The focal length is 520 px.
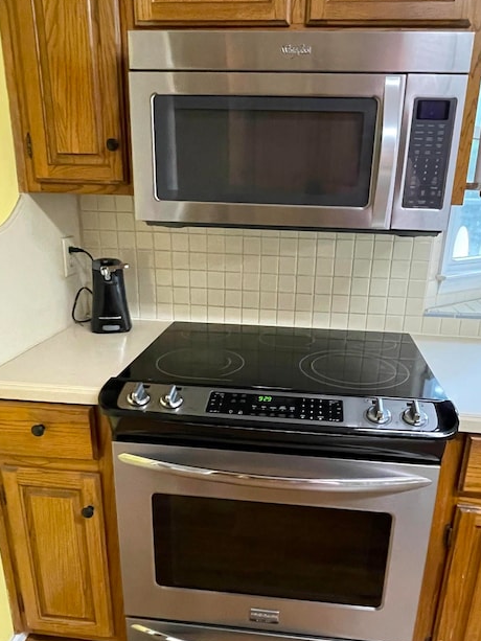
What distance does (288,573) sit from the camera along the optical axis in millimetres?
1297

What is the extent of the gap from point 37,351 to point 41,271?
259 millimetres

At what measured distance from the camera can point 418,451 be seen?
3.75ft

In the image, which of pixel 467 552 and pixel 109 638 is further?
pixel 109 638

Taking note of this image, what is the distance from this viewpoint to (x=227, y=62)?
1300 mm

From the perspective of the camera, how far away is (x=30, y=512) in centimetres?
142

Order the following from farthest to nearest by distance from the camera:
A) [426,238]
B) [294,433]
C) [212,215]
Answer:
1. [426,238]
2. [212,215]
3. [294,433]

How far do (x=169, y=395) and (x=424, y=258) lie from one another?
99 cm

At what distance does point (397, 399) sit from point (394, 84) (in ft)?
2.41

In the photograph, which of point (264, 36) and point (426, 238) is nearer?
point (264, 36)

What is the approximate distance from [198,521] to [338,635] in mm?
487

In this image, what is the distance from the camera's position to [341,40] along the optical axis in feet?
4.10

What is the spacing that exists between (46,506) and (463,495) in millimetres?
1096

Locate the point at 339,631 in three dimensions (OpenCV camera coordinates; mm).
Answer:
(261, 822, 1297)

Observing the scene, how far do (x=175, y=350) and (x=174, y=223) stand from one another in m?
0.38

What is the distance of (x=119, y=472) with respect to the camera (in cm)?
129

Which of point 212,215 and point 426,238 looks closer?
point 212,215

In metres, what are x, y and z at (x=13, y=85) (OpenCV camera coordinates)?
(-0.60, -0.62, 1.47)

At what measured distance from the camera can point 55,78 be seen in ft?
4.73

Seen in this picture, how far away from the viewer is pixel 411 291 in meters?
1.75

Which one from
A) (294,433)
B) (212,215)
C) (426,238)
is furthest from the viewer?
(426,238)

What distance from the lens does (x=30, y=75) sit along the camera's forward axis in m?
1.45

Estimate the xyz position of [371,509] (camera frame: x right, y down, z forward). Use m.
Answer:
(0.31, 0.45, 1.19)
